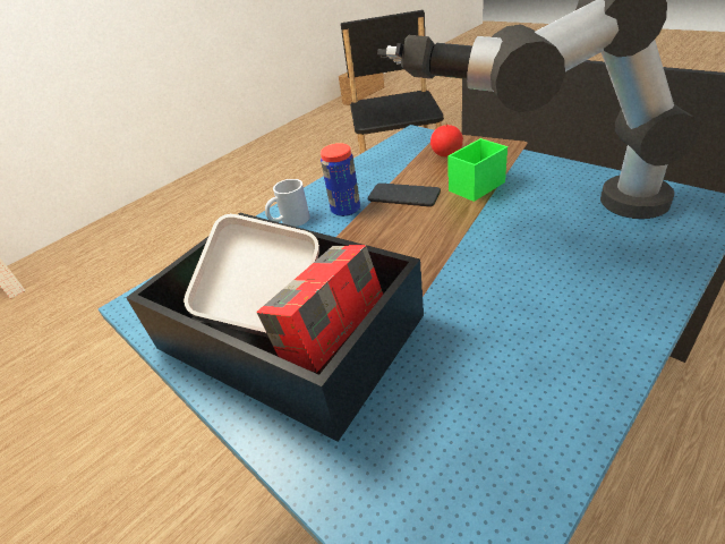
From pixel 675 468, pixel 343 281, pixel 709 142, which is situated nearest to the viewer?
pixel 343 281

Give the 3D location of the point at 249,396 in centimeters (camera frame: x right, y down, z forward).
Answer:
(-16.8, 18.5, 69.1)

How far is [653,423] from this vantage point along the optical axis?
1.388m

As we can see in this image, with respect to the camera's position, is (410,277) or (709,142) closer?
(410,277)

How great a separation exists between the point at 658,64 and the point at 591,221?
291 mm

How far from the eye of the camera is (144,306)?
70.1 cm

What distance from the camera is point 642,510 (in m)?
1.208

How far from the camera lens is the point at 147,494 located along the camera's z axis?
1418mm

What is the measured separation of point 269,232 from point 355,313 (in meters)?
0.215

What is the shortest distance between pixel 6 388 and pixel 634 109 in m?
2.278

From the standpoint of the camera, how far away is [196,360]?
72.4 cm

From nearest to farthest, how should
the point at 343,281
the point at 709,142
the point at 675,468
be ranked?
the point at 343,281 < the point at 709,142 < the point at 675,468

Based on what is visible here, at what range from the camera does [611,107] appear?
1269 millimetres

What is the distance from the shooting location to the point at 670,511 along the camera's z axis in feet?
3.931

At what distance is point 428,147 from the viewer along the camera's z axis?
4.153 feet

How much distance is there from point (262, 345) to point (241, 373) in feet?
0.384

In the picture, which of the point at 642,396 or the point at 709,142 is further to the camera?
the point at 709,142

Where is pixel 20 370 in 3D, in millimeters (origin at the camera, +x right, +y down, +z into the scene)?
(-1408, 404, 1910)

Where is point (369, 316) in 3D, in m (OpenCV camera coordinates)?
(0.010, 0.060, 0.620)

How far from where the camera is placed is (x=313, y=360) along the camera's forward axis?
1.959 feet

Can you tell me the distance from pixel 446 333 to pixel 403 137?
2.535 ft

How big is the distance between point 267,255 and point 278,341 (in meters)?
0.185

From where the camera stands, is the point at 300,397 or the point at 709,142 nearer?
the point at 300,397
